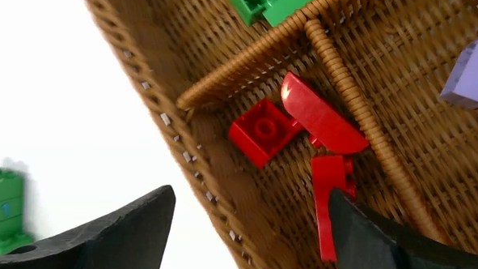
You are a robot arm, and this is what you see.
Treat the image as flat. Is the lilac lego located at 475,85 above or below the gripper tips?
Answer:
above
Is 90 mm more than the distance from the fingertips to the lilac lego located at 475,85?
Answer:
no
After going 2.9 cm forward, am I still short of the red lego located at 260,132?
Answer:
yes
